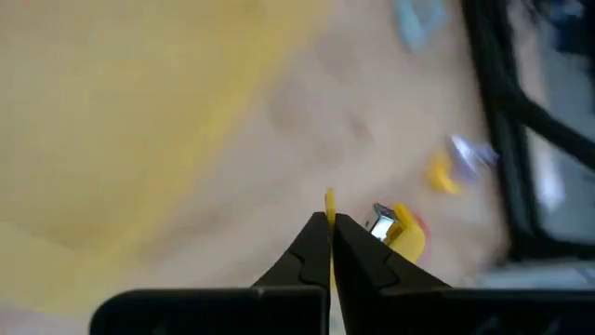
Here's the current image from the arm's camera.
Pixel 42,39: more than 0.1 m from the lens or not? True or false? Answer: true
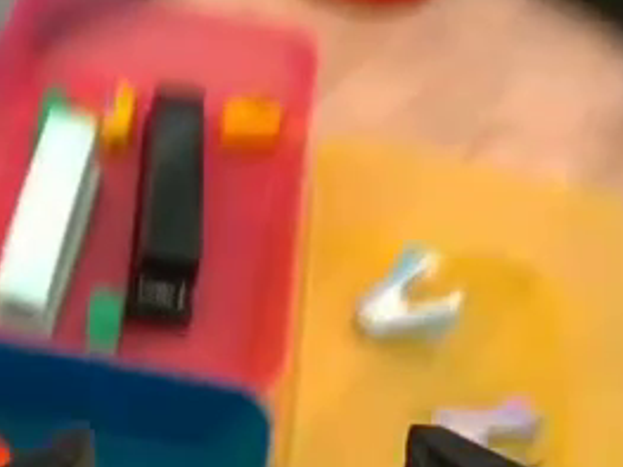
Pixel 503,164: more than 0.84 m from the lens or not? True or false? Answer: false
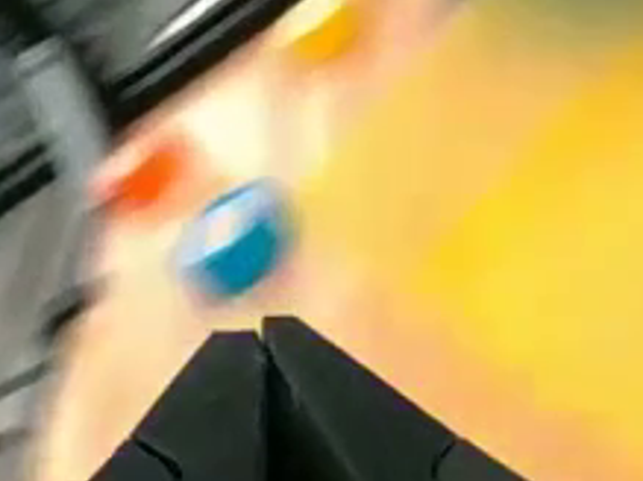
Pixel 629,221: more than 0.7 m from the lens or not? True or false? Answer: false
